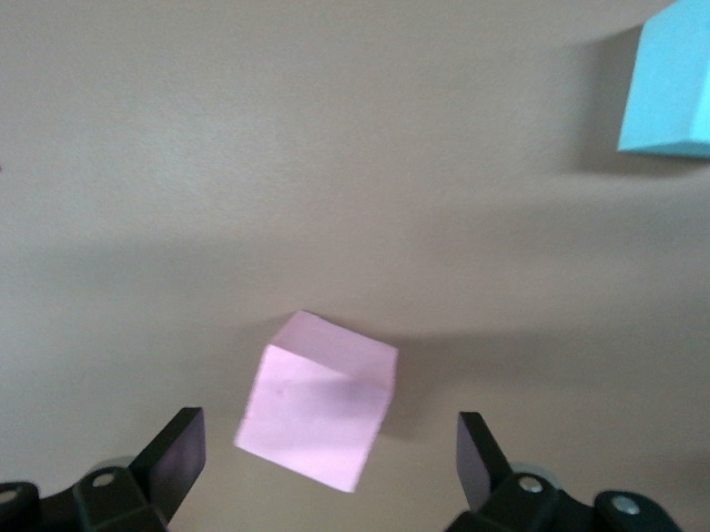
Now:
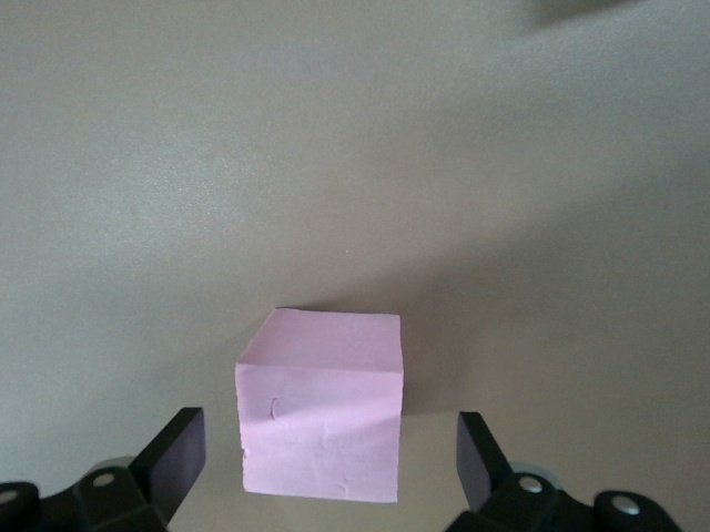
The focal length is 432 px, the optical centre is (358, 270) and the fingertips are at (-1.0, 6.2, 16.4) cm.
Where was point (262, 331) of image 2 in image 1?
[290, 325]
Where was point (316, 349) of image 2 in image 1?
[329, 354]
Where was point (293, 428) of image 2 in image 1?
[293, 408]
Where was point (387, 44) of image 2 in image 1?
[460, 144]
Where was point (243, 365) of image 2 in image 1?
[273, 346]
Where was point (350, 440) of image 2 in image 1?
[332, 431]
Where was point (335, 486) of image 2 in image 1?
[307, 464]
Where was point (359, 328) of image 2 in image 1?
[365, 348]
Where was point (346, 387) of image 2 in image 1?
[344, 389]
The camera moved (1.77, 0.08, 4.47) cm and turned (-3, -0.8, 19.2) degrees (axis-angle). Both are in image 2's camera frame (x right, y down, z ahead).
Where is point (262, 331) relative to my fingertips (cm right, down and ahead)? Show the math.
Match in image 1: (290, 325)
Lens distortion: small
With the camera's turn undone = (290, 325) rotated by (3, 0.8, -19.2) degrees = (314, 321)
Shift in x = 314 − 262 = 52 px
Pixels from centre = 314 − 358 = -44 px
Depth = (focal length × move right − pixels from centre × move ahead) / shift = (432 × 1.77 − (-44) × 4.47) / 52 = (764.64 − (-196.68)) / 52 = 961.32 / 52 = 18.5 cm
Right of the camera = (x − centre x) × depth / focal length = (262 − 358) × 18.5 / 432 = -4.1 cm
Down from the camera = (y − centre y) × depth / focal length = (331 − 270) × 18.5 / 432 = 2.6 cm
From the fingertips = (right, down, depth) − fingertips = (-4.1, 2.6, 18.5) − (-1.0, 6.2, 16.4) = (-3.1, -3.6, 2.1) cm
Between the fingers? no
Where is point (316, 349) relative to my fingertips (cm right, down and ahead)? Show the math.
Match in image 1: (329, 354)
Lens distortion: small
With the camera's turn undone = (329, 354) rotated by (3, 0.8, -19.2) degrees = (360, 335)
Shift in x = 360 − 316 = 44 px
Pixels from centre = 360 − 358 = 2 px
Depth = (focal length × move right − pixels from centre × move ahead) / shift = (432 × 1.77 − 2 × 4.47) / 44 = (764.64 − 8.94) / 44 = 755.7 / 44 = 17.2 cm
Right of the camera = (x − centre x) × depth / focal length = (316 − 358) × 17.2 / 432 = -1.7 cm
Down from the camera = (y − centre y) × depth / focal length = (349 − 270) × 17.2 / 432 = 3.1 cm
From the fingertips = (right, down, depth) − fingertips = (-1.7, 3.1, 17.2) − (-1.0, 6.2, 16.4) = (-0.7, -3.1, 0.8) cm
Between the fingers? no
